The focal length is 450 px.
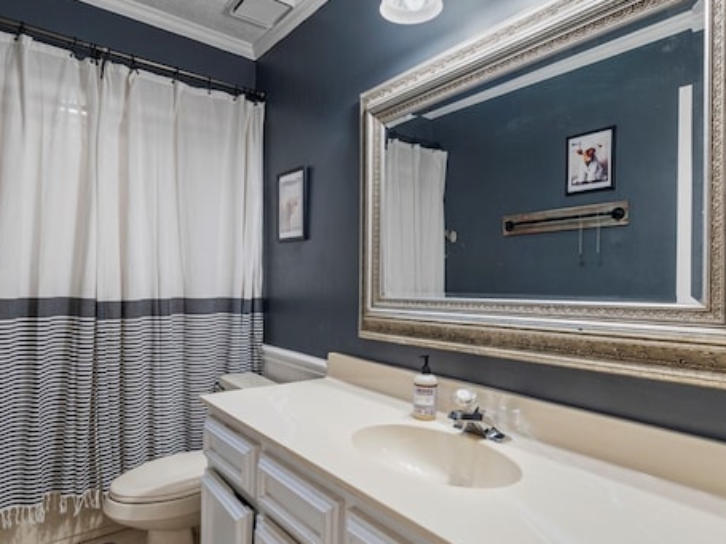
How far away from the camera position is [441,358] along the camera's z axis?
1.47 metres

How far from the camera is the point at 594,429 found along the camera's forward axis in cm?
104

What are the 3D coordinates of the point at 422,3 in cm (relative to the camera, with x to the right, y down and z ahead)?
(17, -78, 133)

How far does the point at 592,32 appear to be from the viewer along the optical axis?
1123mm

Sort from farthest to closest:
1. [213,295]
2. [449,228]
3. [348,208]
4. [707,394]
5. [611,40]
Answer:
[213,295] > [348,208] > [449,228] > [611,40] > [707,394]

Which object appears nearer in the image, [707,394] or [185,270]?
[707,394]

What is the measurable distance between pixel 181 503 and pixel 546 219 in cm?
163

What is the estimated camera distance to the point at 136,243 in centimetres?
201

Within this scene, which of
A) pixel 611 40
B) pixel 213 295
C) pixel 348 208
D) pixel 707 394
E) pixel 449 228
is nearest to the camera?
pixel 707 394

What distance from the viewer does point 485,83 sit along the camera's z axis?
4.48 feet

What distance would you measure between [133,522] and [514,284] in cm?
161

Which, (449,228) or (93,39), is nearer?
(449,228)

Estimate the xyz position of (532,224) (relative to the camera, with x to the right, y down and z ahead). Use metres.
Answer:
(0.46, -0.13, 1.26)

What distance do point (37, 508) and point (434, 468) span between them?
169 centimetres

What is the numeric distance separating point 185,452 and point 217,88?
184 cm

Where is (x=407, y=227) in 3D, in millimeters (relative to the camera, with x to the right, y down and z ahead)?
(154, -158, 1619)

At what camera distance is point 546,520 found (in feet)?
2.50

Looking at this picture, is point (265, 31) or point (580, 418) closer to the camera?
point (580, 418)

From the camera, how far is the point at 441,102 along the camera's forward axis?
1499 millimetres

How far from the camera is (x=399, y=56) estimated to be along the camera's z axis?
64.4 inches

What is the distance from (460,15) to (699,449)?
1.30 metres

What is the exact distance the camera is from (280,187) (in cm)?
229

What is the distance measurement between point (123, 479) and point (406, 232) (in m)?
1.48
